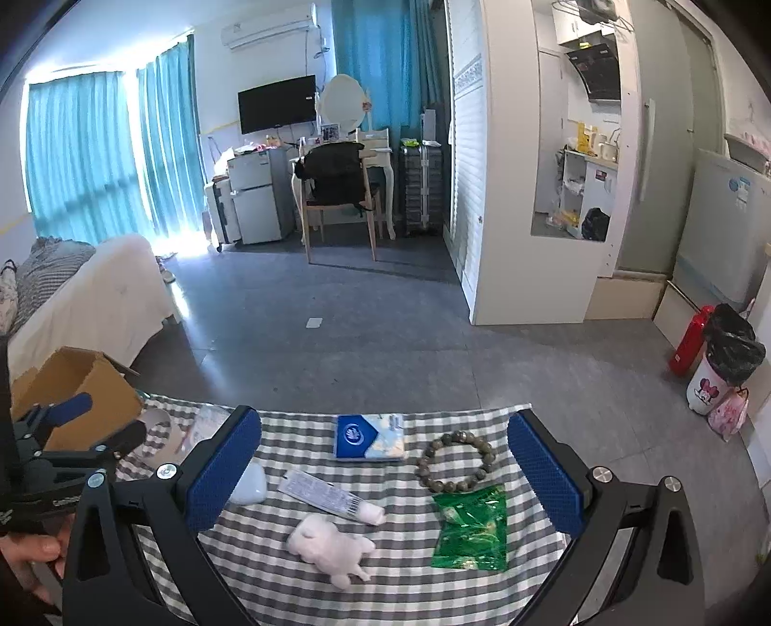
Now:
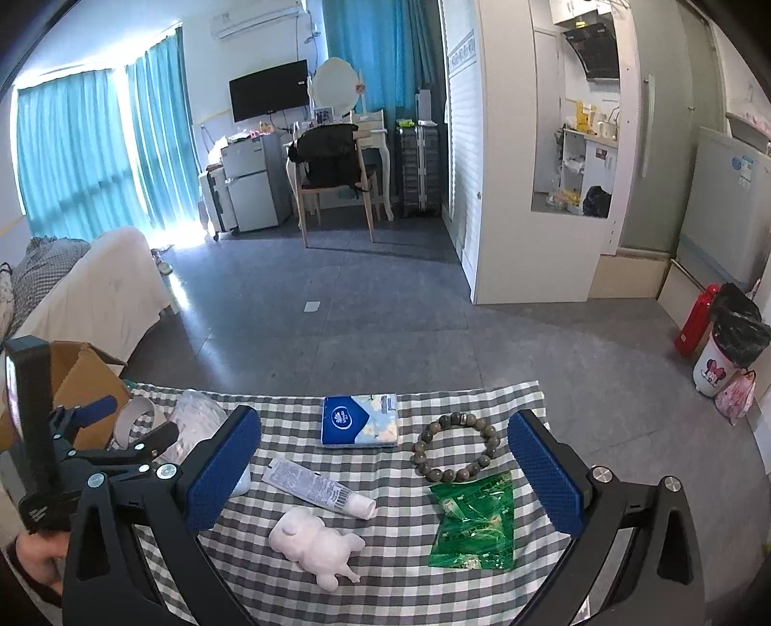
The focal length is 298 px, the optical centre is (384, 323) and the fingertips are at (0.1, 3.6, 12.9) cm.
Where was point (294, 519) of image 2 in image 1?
[312, 525]
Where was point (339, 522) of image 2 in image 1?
[350, 527]
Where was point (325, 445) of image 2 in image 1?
[337, 458]
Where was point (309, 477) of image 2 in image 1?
[323, 488]
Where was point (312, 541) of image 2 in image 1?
[327, 545]
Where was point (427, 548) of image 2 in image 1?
[430, 551]
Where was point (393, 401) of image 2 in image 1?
[400, 420]
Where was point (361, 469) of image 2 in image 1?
[370, 480]
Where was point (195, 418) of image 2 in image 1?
[211, 430]
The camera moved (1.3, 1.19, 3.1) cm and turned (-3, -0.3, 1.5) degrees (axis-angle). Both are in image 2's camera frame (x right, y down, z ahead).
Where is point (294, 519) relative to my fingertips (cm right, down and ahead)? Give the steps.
In image 1: (312, 525)
Lens distortion: too large to triangulate
Depth by eye ≈ 18.4 cm
Right of the camera ≈ -6.9 cm
Down from the camera ≈ 15.0 cm
From the fingertips = (right, down, depth) - fingertips = (-6.9, 15.0, 18.4) - (0.1, 3.6, 12.9) = (-7.0, 11.4, 5.5) cm
Is that point where the fingertips would close? no
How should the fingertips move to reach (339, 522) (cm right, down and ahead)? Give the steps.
In image 1: (350, 527)
Lens distortion: too large to triangulate
Depth by eye ≈ 21.5 cm
Right of the camera ≈ -3.9 cm
Down from the camera ≈ 17.3 cm
From the fingertips = (right, down, depth) - fingertips = (-3.9, 17.3, 21.5) - (0.1, 3.6, 12.9) = (-4.0, 13.7, 8.6) cm
Is that point where the fingertips would close? no
